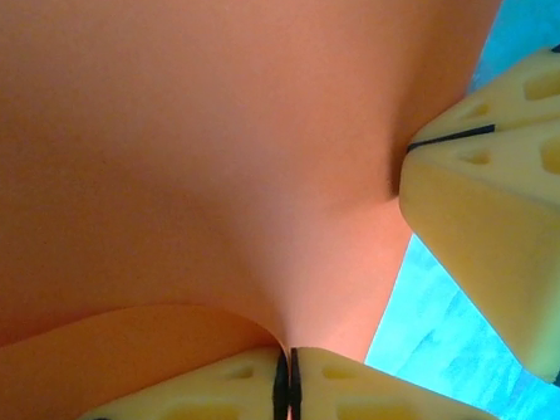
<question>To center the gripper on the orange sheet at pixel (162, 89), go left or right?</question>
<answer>To center on the orange sheet at pixel (162, 89), the arm must translate left.</answer>
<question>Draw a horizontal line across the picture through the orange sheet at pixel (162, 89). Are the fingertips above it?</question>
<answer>No.</answer>
